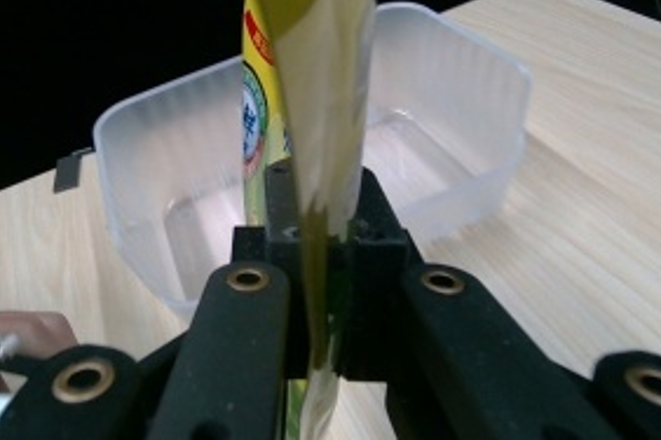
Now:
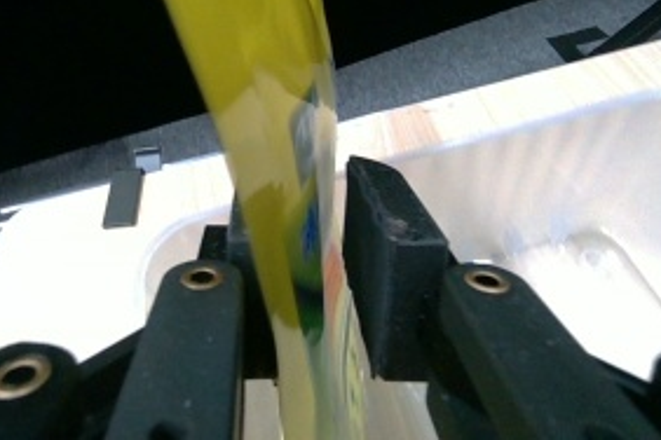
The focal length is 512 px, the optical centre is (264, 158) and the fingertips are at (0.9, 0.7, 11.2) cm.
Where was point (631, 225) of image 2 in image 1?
[419, 105]
